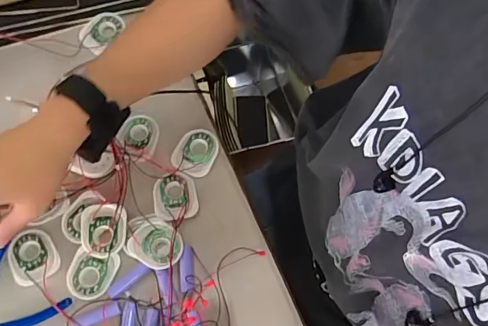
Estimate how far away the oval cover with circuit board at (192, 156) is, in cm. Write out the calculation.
Endpoints: (207, 130), (184, 174)
True size ≈ 6.0 cm
Size in the image = √((207 − 184)² + (174 − 130)²) = 50 px
Focal length ≈ 430 px
Depth = focal length × true size ÷ size in the image = 430 × 6.0 ÷ 50 = 51.6 cm
